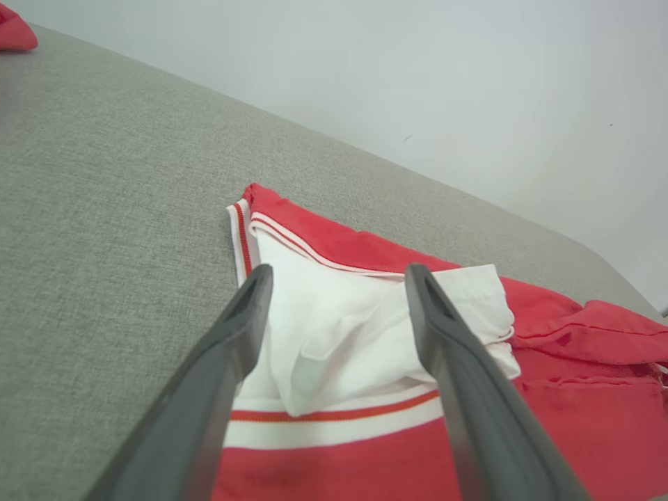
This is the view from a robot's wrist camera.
Query: Tell me if the spot at (124,346) is beyond 20cm from the camera. Yes or no?
Result: no
Query: What distance is the spot at (111,391) from the camera at? A rough figure will do.
Result: The camera is separated from the spot at (111,391) by 11cm.
Query: What distance separates the spot at (369,177) from the camera? A rough figure will do.
Result: Looking through the camera, the spot at (369,177) is about 34cm away.
Query: Camera-to-spot at (427,112) range? A rough figure will do.
Result: Looking through the camera, the spot at (427,112) is about 57cm away.
Query: Which one is closer up, the spot at (596,87) or the spot at (399,225)?
Result: Of the spot at (399,225) and the spot at (596,87), the one nearer the lens is the spot at (399,225).
Query: What's the depth to the spot at (360,113)? A rough figure will do.
Result: The depth of the spot at (360,113) is 56cm.
